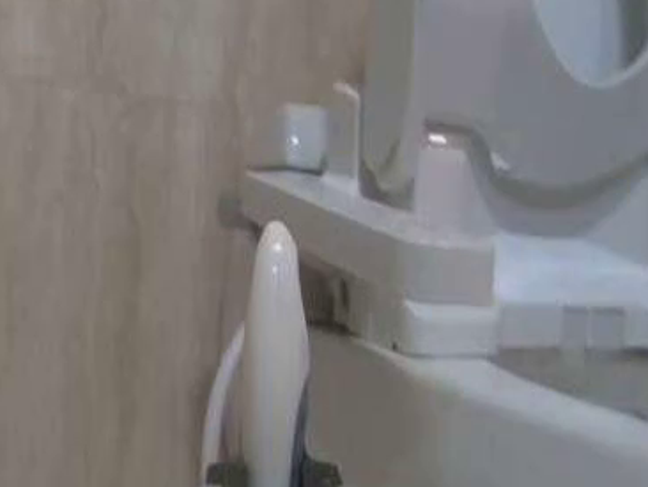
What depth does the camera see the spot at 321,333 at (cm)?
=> About 55.0 centimetres from the camera.
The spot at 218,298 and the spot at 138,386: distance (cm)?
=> Just about 14.3 centimetres.
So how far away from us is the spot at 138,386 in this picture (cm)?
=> About 75.1 centimetres from the camera.
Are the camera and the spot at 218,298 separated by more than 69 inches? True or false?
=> False.
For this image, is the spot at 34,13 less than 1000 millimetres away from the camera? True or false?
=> True.
